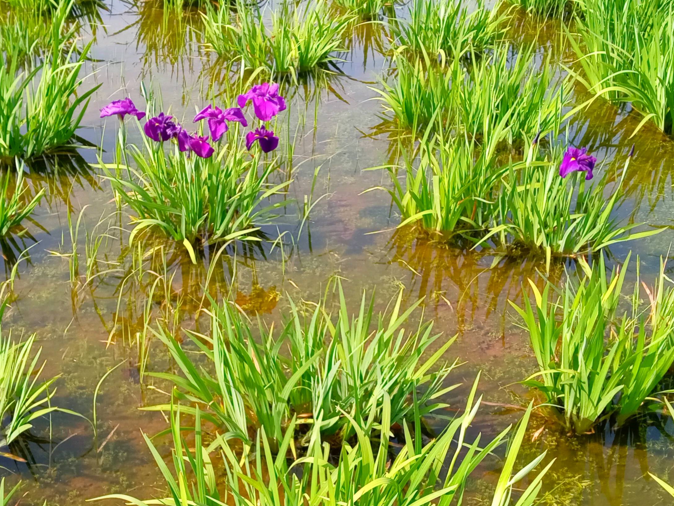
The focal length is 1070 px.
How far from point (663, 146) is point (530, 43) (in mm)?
1295

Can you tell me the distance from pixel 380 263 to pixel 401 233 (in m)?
0.24

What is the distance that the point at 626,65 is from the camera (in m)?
4.86

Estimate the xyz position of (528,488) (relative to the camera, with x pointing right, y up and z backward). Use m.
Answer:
(0.43, -0.53, -2.44)

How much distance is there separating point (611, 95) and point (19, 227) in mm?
2733

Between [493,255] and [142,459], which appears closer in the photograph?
[142,459]

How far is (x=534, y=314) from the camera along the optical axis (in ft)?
11.1

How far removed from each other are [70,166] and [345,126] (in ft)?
4.05

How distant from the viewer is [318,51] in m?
5.15

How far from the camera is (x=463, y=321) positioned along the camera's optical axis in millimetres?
3510

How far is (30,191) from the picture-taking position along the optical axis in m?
4.15

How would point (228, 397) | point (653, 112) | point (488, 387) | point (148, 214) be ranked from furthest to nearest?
1. point (653, 112)
2. point (148, 214)
3. point (488, 387)
4. point (228, 397)

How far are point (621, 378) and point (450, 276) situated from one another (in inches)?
37.0

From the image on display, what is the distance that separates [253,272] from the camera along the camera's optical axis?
147 inches

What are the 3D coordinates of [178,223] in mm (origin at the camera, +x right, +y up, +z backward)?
(-561, 102, -3758)

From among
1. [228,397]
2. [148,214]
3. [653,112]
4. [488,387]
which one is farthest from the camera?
[653,112]

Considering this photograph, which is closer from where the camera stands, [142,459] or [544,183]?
[142,459]

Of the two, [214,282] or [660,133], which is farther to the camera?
[660,133]

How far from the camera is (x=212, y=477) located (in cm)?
228

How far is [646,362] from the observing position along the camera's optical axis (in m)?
2.96

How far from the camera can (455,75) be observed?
4.62 meters

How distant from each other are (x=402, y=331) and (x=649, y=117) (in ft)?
7.36

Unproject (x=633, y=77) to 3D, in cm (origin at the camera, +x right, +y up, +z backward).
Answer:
(128, 76, -479)
